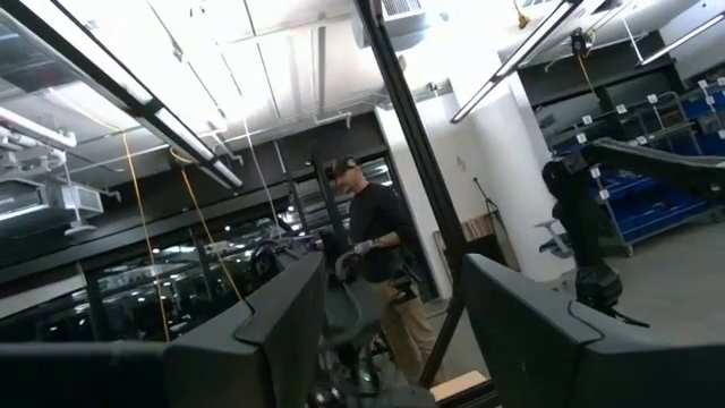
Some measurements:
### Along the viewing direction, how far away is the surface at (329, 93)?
About 4.705 meters.

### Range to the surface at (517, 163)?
About 4.655 meters.

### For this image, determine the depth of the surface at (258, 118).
About 4.698 meters.

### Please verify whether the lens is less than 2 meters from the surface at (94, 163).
No.

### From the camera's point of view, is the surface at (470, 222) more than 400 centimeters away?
Yes.

